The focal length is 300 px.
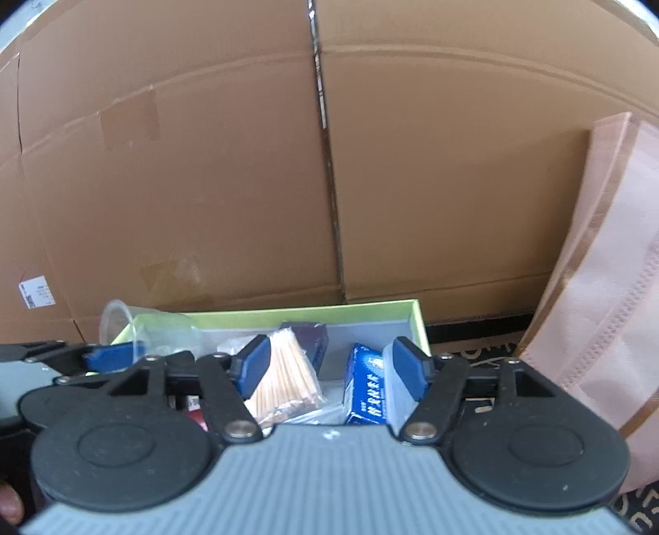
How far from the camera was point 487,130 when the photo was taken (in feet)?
0.894

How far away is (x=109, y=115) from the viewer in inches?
9.66

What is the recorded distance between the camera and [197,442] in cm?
4.7

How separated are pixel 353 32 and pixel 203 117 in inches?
6.73

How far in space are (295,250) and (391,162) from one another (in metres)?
0.137

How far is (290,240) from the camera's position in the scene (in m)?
0.322

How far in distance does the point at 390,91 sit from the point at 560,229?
28.7 centimetres

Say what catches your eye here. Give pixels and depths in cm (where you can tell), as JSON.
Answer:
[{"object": "blue carton", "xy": [366, 387]}, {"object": "large cardboard wall", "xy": [288, 164], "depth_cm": 28.9}, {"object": "clear plastic container", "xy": [393, 394]}, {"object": "pink paper bag", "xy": [598, 287]}, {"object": "green-rimmed box", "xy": [419, 324]}, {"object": "clear plastic cup", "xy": [135, 324]}]

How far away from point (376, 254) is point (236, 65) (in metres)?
0.249

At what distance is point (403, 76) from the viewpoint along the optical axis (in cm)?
25.1

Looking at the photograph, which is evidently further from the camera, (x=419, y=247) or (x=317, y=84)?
(x=419, y=247)

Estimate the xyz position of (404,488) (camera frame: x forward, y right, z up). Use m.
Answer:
(0.040, 0.013, -0.037)

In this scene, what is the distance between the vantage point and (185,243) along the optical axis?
314 mm

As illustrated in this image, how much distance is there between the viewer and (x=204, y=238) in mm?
313

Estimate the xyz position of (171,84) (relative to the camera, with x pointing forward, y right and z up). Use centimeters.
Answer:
(24.3, -16.2, 18.6)

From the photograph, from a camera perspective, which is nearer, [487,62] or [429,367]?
[429,367]

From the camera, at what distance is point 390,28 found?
0.229 m
